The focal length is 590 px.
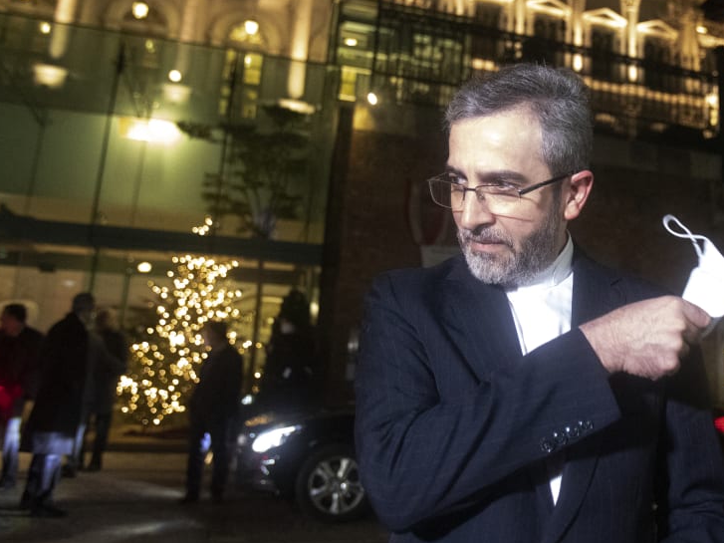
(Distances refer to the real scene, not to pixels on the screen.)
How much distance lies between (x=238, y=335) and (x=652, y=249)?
8.23 meters

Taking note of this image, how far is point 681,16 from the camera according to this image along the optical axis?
36.1m

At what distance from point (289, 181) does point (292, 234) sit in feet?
3.55

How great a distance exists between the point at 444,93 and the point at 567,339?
34.5 ft

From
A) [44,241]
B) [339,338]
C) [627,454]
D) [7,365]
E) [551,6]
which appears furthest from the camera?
[551,6]

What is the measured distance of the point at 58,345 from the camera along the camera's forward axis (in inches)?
252

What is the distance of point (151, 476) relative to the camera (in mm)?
8816

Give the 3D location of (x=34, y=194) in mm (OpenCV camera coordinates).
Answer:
(-6089, -1433, 11681)

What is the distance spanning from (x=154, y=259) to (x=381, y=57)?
19.0 feet

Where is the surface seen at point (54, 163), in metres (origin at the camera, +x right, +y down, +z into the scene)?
(-5.83, -2.05, 11.87)

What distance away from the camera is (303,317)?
10.9 metres

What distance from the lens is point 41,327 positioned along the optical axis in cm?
1224

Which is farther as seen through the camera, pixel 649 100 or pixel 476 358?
pixel 649 100

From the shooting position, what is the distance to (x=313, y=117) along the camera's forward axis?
473 inches

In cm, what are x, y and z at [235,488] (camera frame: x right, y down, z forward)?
(-146, 254, 707)

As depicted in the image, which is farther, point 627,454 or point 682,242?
point 682,242

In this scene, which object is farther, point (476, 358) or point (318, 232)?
point (318, 232)

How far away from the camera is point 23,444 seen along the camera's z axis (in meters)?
6.11

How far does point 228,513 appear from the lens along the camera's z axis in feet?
21.8

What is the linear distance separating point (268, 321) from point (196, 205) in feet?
8.77

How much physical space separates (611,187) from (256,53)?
7.64 m

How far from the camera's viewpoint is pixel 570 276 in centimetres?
143

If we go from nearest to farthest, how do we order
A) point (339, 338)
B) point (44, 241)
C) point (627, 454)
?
point (627, 454)
point (339, 338)
point (44, 241)
